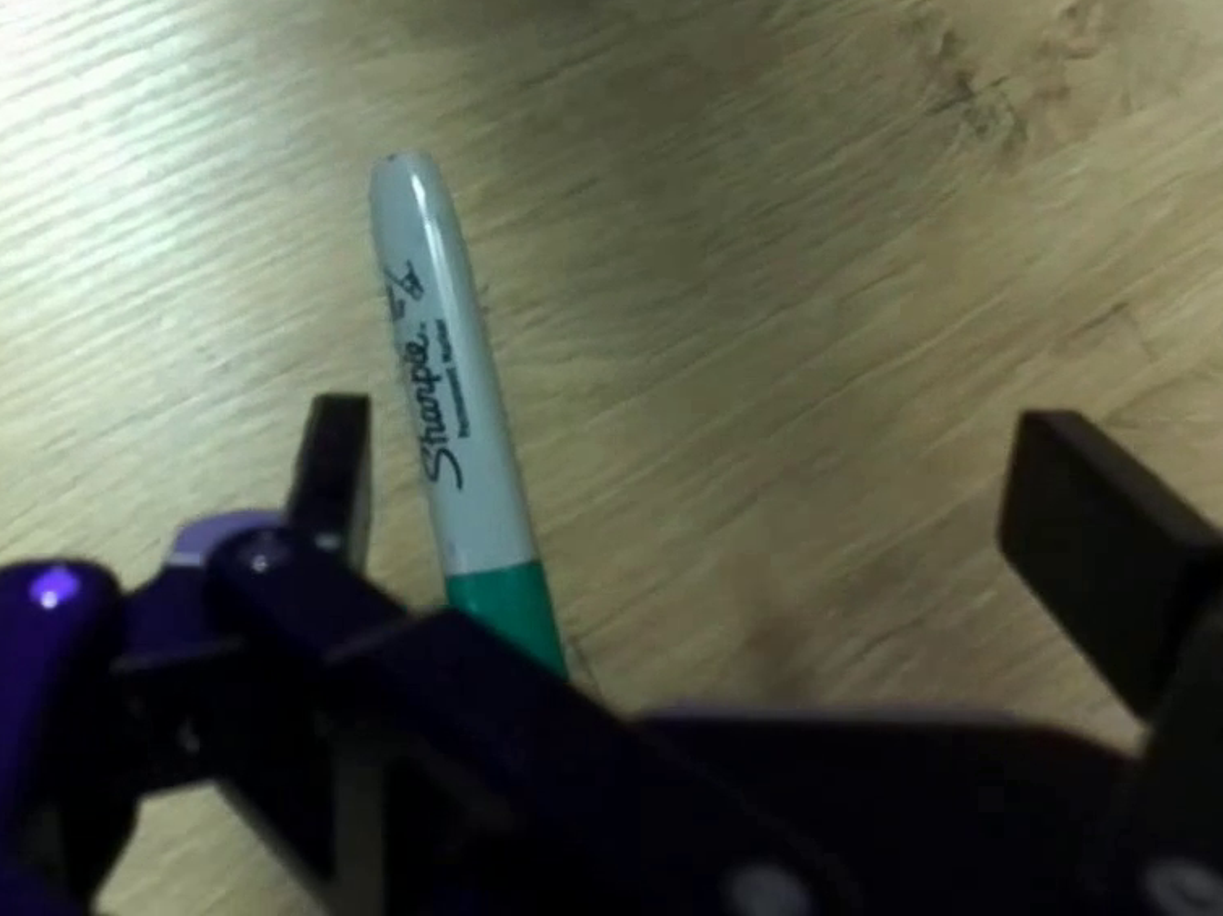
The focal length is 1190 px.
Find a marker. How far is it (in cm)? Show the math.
Location: (450, 396)
Edges: (417, 431), (506, 409)
Size in pixels = sqrt((506 - 417)^2 + (431 - 409)^2) = 92 px
Actual size: about 1.9 cm
Depth = focal length * actual size / size in pixels = 1190 * 1.9 / 92 = 24.6 cm
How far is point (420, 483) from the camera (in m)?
0.26
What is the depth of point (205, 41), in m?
0.27
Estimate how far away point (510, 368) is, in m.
0.27
